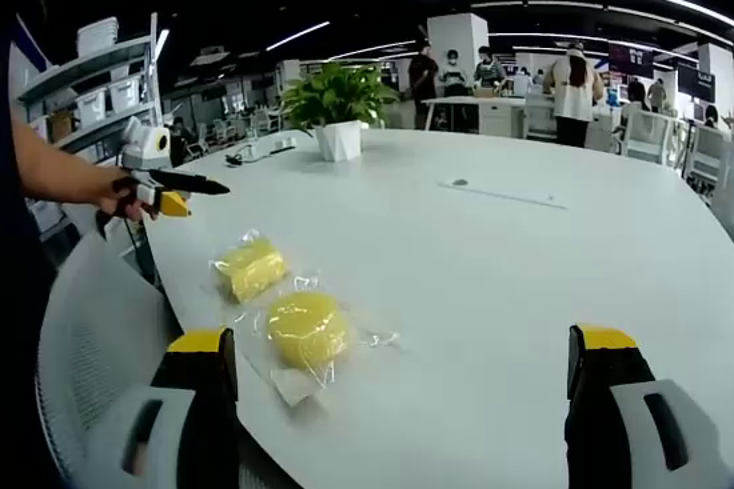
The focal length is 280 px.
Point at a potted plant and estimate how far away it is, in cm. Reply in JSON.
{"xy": [330, 103], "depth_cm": 75.5}
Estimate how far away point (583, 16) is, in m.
3.801
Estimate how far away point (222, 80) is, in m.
5.077
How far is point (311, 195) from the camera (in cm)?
63.8
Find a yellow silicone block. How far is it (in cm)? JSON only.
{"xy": [307, 323], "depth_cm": 23.2}
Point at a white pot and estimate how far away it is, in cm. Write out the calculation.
Pixel: (339, 140)
Edges: (319, 145), (360, 138)
Size in the image = sqrt((360 - 319)**2 + (145 - 138)**2) = 42 px
Actual size ~ 13.6 cm
Distance from the camera = focal length * actual size / size in the image = 280 * 13.6 / 42 = 90.7 cm
